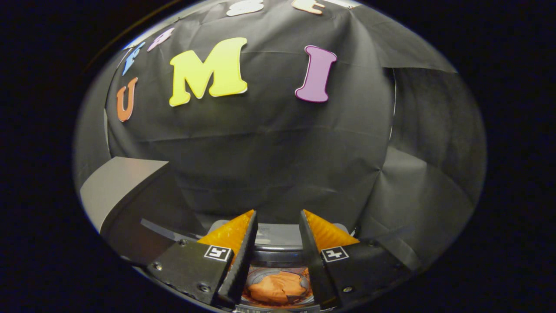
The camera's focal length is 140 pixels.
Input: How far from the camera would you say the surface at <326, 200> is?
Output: The camera sees the surface at <326, 200> at a depth of 20.2 inches.
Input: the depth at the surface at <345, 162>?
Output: In this image, the depth of the surface at <345, 162> is roughly 18.0 inches.
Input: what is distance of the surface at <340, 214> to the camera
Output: The distance from the camera to the surface at <340, 214> comes out to 20.0 inches.
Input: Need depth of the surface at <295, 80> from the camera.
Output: Along the camera's viewing axis, the surface at <295, 80> is 14.1 inches out.
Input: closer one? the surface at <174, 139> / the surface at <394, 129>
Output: When the surface at <174, 139> and the surface at <394, 129> are compared by distance to the camera, the closer is the surface at <394, 129>.
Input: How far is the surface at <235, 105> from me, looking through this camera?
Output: The surface at <235, 105> is at a depth of 15.3 inches.
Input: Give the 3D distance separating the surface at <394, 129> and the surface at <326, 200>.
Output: The vector from the surface at <394, 129> to the surface at <326, 200> has a length of 15.9 inches.
